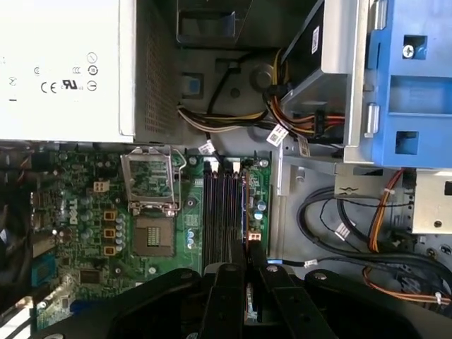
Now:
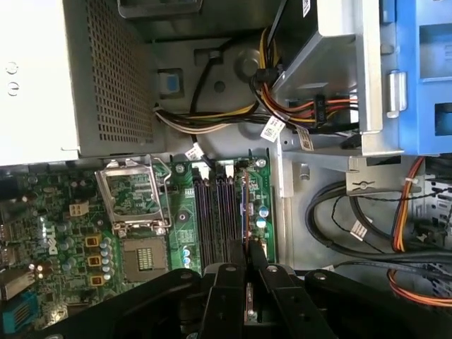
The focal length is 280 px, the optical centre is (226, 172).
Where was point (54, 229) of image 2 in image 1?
[77, 201]
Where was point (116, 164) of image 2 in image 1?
[140, 151]
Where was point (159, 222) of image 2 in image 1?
[170, 205]
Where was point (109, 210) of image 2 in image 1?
[127, 190]
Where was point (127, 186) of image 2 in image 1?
[145, 170]
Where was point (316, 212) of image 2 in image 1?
[306, 212]
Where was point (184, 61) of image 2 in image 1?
[206, 68]
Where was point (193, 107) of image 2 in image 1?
[210, 109]
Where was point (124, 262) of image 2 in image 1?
[135, 237]
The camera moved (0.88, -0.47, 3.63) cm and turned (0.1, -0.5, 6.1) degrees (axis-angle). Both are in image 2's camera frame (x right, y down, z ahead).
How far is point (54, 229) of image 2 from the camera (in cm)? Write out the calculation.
Match in image 1: (77, 201)
Lens distortion: small
With the camera's turn undone = (77, 201) rotated by (-0.1, 0.5, -6.1) degrees = (84, 217)
Shift in x = 84 - 54 = 30 px
Pixels from centre = 84 - 226 = -142 px
Depth = (focal length * move right - pixels from centre * move ahead) / shift = (280 * 0.88 - (-142) * 3.63) / 30 = (246.4 - (-515.46)) / 30 = 761.86 / 30 = 25.4 cm
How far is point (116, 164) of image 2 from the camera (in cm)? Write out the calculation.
Match in image 1: (140, 151)
Lens distortion: small
With the camera's turn undone = (140, 151) rotated by (-0.1, 0.5, -6.1) degrees = (141, 161)
Shift in x = 141 - 116 = 25 px
Pixels from centre = 141 - 226 = -85 px
Depth = (focal length * move right - pixels from centre * move ahead) / shift = (280 * 0.88 - (-85) * 3.63) / 25 = (246.4 - (-308.55)) / 25 = 554.95 / 25 = 22.2 cm
